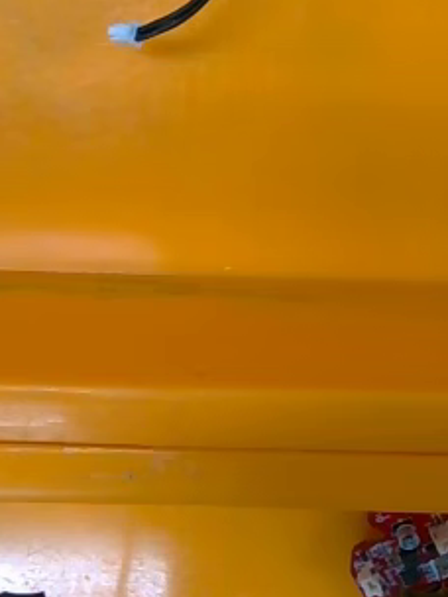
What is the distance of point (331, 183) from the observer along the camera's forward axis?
0.731 feet

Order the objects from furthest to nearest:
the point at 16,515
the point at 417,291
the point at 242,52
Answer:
the point at 16,515 → the point at 417,291 → the point at 242,52

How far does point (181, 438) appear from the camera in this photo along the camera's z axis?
0.585 feet

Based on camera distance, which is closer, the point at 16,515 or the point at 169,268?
the point at 169,268

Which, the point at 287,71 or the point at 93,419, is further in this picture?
the point at 287,71

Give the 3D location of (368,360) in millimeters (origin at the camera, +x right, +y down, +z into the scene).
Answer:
(35, 15, 189)

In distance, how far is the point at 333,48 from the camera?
210 millimetres

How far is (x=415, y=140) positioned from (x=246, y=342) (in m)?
0.078

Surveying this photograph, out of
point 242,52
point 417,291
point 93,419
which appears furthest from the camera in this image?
point 417,291

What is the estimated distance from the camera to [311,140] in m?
0.219

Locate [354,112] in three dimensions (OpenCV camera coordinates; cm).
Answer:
(3.7, -5.3, 21.6)

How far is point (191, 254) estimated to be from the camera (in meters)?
0.230

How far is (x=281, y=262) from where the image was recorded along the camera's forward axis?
0.757 ft

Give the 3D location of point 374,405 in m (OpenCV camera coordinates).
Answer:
(0.034, 0.024, 0.176)

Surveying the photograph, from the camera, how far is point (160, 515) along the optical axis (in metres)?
0.257

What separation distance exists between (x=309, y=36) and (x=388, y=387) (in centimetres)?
9.9

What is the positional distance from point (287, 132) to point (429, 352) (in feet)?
0.240

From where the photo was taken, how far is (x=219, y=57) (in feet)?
0.692

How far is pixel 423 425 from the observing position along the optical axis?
0.581 ft

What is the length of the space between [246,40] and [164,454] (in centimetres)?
11.3

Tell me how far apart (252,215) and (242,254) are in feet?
0.040

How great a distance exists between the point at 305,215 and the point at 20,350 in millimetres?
90

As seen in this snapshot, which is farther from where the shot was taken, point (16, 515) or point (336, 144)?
point (16, 515)
